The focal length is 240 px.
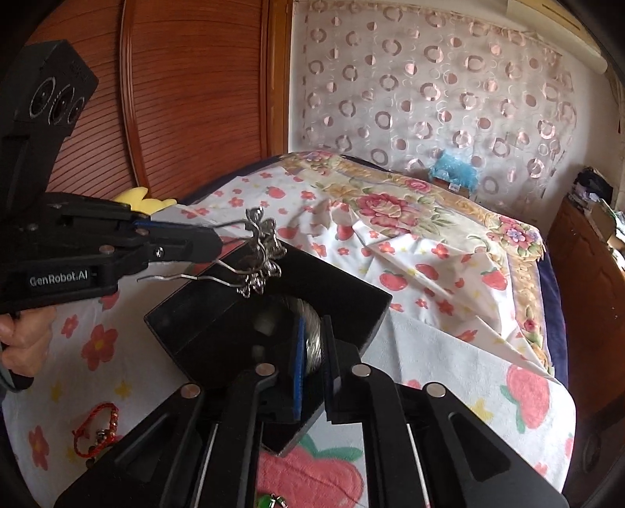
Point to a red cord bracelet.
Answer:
(96, 432)

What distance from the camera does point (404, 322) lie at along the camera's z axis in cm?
20.9

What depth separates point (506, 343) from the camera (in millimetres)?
266

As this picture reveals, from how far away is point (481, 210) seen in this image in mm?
942

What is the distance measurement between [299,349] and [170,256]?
2.99 inches

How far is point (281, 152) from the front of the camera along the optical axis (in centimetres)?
210.6

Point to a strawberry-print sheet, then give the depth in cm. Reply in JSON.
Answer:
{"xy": [449, 352], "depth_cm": 18.3}

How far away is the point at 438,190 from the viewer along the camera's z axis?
3.472ft

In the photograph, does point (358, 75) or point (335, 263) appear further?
point (358, 75)

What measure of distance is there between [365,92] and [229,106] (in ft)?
3.924

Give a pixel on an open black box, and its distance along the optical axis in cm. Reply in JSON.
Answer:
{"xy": [344, 297], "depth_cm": 17.8}

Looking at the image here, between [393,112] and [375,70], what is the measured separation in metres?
0.380

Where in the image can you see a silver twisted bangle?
(311, 332)

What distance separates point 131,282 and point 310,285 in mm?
222

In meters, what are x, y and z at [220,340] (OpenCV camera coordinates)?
(-0.078, 0.066, 0.188)

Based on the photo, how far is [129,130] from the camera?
0.541 metres

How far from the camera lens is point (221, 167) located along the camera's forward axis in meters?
1.000

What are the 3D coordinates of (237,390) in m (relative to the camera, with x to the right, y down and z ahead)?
(-0.023, 0.040, 0.065)

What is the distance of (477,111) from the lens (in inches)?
45.22

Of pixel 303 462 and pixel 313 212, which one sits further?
pixel 313 212

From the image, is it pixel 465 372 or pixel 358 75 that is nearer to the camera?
pixel 465 372
